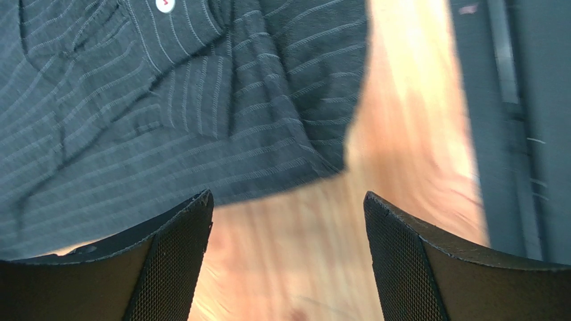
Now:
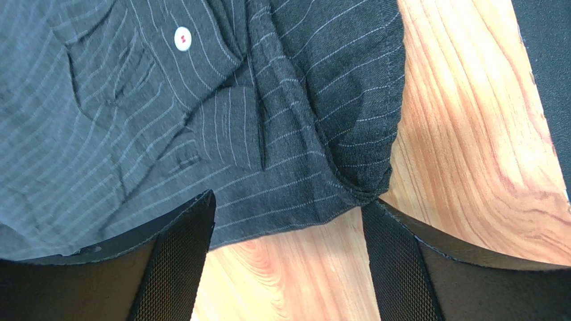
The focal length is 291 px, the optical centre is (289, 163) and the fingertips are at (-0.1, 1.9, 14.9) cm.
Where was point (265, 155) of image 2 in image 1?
[231, 124]
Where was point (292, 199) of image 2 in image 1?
[257, 168]
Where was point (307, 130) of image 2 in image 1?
[285, 99]
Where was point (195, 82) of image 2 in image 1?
[172, 44]
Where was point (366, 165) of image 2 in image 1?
[324, 141]
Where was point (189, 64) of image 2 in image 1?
[169, 26]
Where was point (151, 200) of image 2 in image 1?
[96, 167]
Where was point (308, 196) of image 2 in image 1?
[274, 166]
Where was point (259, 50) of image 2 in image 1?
[241, 25]
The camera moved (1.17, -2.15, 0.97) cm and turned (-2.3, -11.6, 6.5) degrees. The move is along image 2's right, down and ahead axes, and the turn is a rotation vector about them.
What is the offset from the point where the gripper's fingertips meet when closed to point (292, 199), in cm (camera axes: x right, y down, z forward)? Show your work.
In image 1: (257, 168)
Lens distortion: small
Corrected for the turn = (257, 168) rotated by (2.3, 11.6, -6.5) degrees = (316, 157)
Disparity in y = 157 - 199 = -42 px
Pixels from centre = 157 - 163 = -6 px
Depth = (focal length * move down - pixels from centre * move ahead) / disparity = (291 * (-2.15) - (-6) * 0.97) / (-42) = (-625.65 - (-5.82)) / (-42) = -619.83 / (-42) = 14.8 cm
Right of the camera = (x - centre x) * depth / focal length = (292 - 289) * 14.8 / 291 = 0.2 cm
Down from the camera = (y - centre y) * depth / focal length = (199 - 163) * 14.8 / 291 = 1.8 cm
From the fingertips = (right, down, depth) - fingertips = (0.2, 1.8, 14.8) - (-0.1, 1.9, 14.9) = (0.3, -0.1, -0.1) cm
Would closing now pinch that exact spot? yes
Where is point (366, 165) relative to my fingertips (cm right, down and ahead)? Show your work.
In image 1: (324, 141)
Lens distortion: small
Corrected for the turn = (324, 141) rotated by (2.3, 11.6, -6.5) degrees = (383, 120)
Disparity in y = 120 - 165 = -45 px
Pixels from centre = 120 - 163 = -43 px
Depth = (focal length * move down - pixels from centre * move ahead) / disparity = (291 * (-2.15) - (-43) * 0.97) / (-45) = (-625.65 - (-41.71)) / (-45) = -583.94 / (-45) = 13.0 cm
Right of the camera = (x - centre x) * depth / focal length = (366 - 289) * 13.0 / 291 = 3.4 cm
Down from the camera = (y - centre y) * depth / focal length = (165 - 163) * 13.0 / 291 = 0.1 cm
From the fingertips = (right, down, depth) - fingertips = (3.4, 0.1, 13.0) - (-0.1, 1.9, 14.9) = (3.5, -1.8, -1.9) cm
Would closing now pinch that exact spot? no
